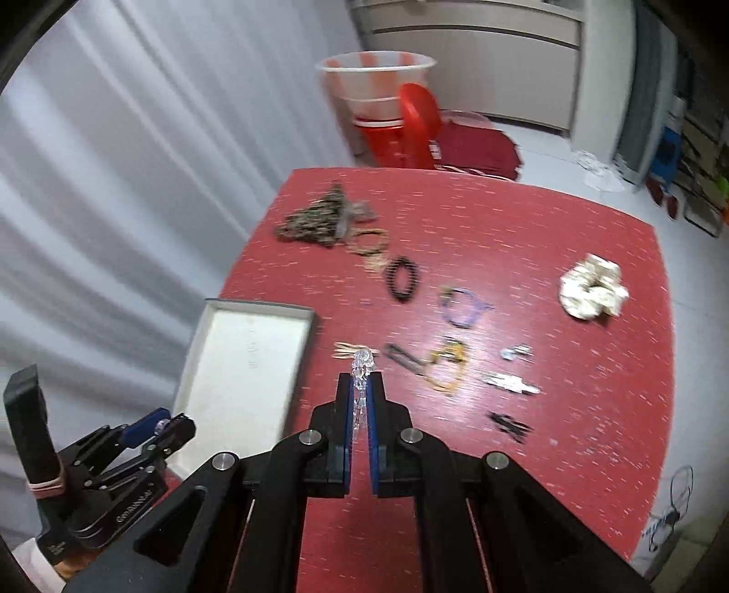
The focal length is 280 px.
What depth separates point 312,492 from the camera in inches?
2.51

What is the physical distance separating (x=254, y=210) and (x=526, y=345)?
72.6 cm

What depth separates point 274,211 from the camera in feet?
1.678

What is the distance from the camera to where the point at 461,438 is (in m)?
0.265

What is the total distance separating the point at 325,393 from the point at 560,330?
11.84 inches

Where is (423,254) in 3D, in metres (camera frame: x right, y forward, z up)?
(0.091, 0.372, 0.077)

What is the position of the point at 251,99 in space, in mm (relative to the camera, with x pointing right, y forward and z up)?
(-287, 564, 578)

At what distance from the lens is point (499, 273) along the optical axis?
0.328m

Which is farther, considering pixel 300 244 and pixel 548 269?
pixel 300 244

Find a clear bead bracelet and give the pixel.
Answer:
[361, 365]

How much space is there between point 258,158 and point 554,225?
0.730m

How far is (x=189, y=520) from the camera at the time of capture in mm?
44

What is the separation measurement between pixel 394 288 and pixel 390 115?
3.058ft

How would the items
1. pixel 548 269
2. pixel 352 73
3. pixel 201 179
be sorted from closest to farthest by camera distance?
pixel 548 269
pixel 201 179
pixel 352 73

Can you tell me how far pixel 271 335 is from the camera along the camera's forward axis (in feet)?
1.252

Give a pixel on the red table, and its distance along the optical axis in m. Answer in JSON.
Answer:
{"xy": [570, 411], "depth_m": 0.235}

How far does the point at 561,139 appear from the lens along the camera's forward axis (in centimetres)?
108.5

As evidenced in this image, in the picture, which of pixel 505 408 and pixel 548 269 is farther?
pixel 548 269

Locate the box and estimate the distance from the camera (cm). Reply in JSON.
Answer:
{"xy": [246, 356], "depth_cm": 37.9}

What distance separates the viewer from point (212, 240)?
0.609 metres
